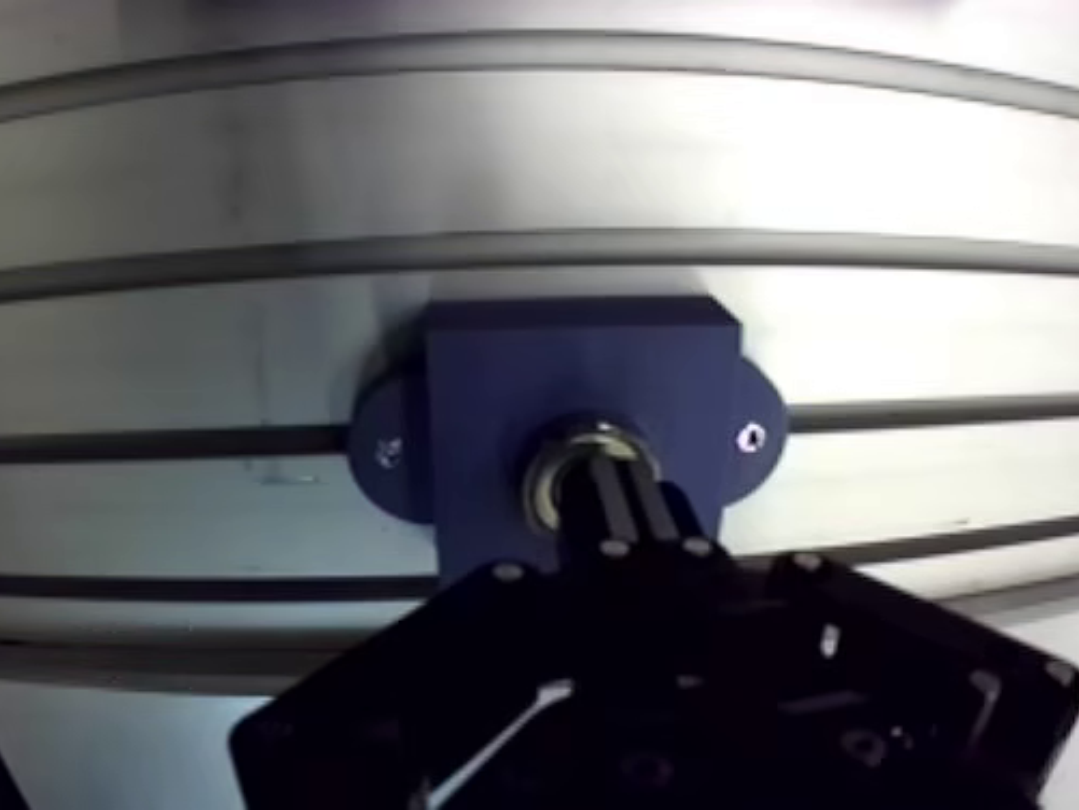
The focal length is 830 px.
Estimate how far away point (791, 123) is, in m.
0.190
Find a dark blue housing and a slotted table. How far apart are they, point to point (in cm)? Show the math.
Dark blue housing: at (500, 371), depth ~ 19.1 cm
Slotted table: at (166, 192), depth ~ 19.3 cm
Gap in the image plane ~ 9.5 cm
Depth gap = 19.3 - 19.1 = 0.2 cm
Distance = sqrt(gap in the image plane**2 + depth gap**2) = sqrt(9.5**2 + 0.2**2) = 9.5 cm
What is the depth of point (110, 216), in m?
0.194
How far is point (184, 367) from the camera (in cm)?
21.2
